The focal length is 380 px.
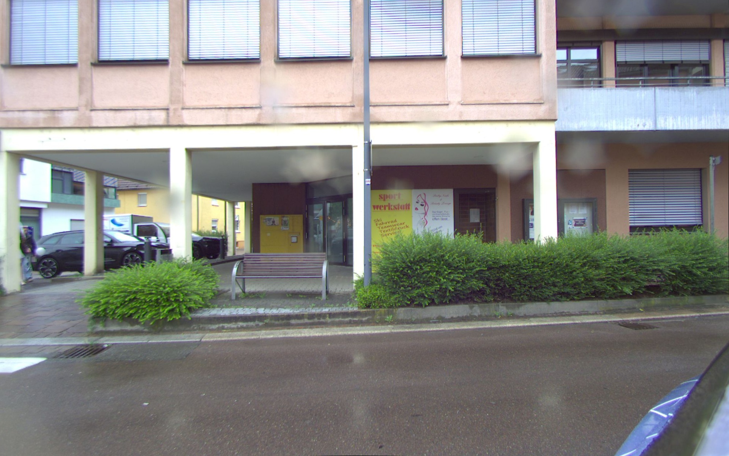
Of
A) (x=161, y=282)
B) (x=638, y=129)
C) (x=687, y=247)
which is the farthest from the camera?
(x=638, y=129)

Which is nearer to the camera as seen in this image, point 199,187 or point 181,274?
point 181,274

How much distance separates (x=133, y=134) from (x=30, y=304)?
375 centimetres

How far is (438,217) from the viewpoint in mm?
10780

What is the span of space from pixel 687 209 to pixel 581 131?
425 centimetres

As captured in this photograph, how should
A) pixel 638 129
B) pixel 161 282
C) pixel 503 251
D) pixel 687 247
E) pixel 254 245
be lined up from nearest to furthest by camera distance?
pixel 161 282 → pixel 503 251 → pixel 687 247 → pixel 638 129 → pixel 254 245

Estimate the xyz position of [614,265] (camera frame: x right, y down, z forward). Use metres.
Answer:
(4.73, 0.74, 7.01)

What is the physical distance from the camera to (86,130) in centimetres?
823

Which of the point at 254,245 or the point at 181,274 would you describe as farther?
the point at 254,245

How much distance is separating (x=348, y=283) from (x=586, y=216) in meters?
7.16

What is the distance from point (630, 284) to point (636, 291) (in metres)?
0.60

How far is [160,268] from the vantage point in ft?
20.7

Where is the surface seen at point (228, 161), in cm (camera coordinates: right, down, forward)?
(-353, -161, 1017)

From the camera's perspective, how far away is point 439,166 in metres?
10.7

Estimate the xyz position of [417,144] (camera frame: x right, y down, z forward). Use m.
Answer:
(1.27, -1.68, 8.31)

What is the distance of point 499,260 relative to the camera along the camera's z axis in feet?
21.6

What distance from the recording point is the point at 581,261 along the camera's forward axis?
675 centimetres

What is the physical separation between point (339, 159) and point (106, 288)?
6117mm

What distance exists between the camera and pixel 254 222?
1406cm

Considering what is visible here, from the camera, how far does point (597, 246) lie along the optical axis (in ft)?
22.8

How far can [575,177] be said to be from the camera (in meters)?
10.6

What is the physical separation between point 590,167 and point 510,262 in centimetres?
594

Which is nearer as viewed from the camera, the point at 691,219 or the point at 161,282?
the point at 161,282
